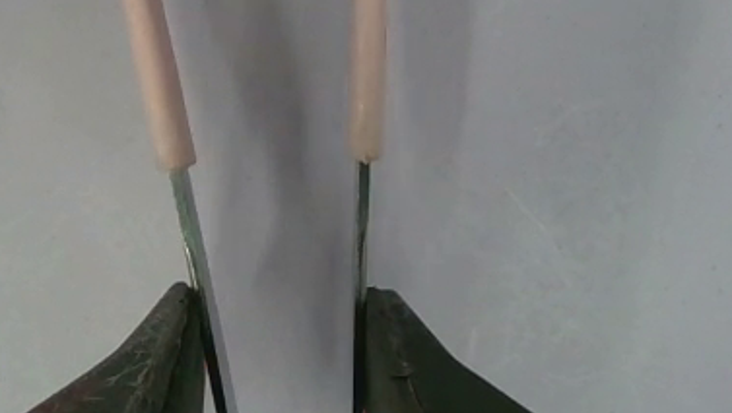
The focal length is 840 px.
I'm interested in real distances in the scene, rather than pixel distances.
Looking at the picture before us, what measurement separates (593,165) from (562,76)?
0.019 metres

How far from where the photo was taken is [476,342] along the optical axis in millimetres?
175

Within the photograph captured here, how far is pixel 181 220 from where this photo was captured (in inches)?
6.61

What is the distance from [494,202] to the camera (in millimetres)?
170

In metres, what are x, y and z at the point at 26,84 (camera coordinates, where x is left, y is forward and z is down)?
(0.068, 0.164, -0.025)

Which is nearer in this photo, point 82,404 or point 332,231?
point 82,404

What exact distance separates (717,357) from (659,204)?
0.035m

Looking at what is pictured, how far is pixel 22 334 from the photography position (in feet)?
0.566

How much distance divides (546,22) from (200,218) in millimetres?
79

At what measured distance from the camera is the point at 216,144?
167mm

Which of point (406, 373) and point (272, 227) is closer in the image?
point (406, 373)

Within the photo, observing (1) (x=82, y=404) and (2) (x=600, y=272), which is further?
(2) (x=600, y=272)

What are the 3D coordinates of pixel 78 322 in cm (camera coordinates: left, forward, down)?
(6.0, 17.2, 2.4)

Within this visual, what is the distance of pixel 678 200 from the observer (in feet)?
0.561

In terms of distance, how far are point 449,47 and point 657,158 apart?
0.154 feet

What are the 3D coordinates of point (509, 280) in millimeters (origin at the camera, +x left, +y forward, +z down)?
(-29, 173, 15)

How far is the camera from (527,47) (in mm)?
165

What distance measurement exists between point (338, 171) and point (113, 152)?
0.150 feet

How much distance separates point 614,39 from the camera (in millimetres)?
165

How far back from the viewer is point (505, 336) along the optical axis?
0.175 metres
